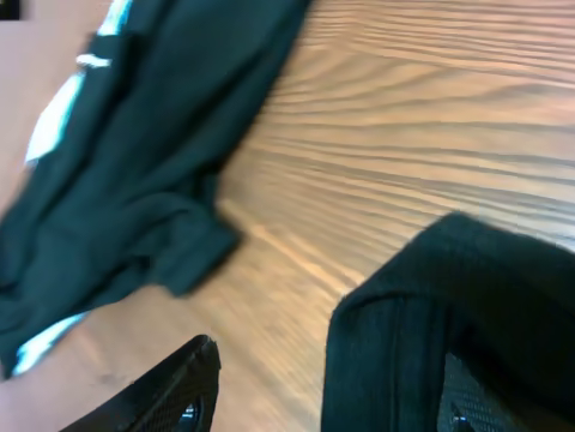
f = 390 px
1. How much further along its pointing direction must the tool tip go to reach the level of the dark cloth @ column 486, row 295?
5.8 centimeters.
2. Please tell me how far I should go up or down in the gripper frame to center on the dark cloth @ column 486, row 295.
Down: 2.4 centimeters.
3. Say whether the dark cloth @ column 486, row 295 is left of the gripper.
No.
